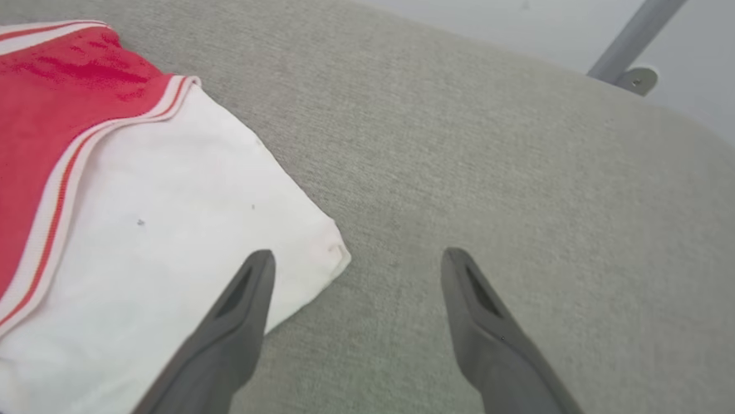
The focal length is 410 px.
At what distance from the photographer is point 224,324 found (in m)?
0.083

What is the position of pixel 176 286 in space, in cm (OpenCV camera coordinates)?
(-8.0, 3.3, 16.8)

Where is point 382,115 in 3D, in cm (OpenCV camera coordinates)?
(0.8, -5.4, 24.0)

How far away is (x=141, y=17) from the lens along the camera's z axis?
247 millimetres

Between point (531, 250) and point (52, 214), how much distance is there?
224mm

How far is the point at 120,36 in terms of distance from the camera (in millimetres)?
236

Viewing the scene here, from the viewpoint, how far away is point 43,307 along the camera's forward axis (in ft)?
0.490

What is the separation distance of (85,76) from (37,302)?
116 mm

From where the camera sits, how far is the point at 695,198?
0.894 ft

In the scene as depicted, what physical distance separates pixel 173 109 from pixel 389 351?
15.2 centimetres

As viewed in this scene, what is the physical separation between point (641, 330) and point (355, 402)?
0.496 ft

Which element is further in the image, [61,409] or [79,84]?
[79,84]

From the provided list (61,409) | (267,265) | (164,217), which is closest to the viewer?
(267,265)

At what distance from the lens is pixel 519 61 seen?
0.298 m

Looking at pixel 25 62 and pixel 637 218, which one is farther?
pixel 637 218

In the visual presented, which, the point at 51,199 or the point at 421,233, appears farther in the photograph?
the point at 421,233

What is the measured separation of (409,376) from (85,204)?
15.7 centimetres

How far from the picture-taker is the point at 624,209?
0.249 meters

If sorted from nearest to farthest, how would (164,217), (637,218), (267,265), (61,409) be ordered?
(267,265) → (61,409) → (164,217) → (637,218)

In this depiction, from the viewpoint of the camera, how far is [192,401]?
68 millimetres

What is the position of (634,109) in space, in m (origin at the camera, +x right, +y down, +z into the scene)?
(0.196, -0.072, 0.304)

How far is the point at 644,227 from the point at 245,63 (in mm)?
256

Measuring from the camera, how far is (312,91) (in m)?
0.238
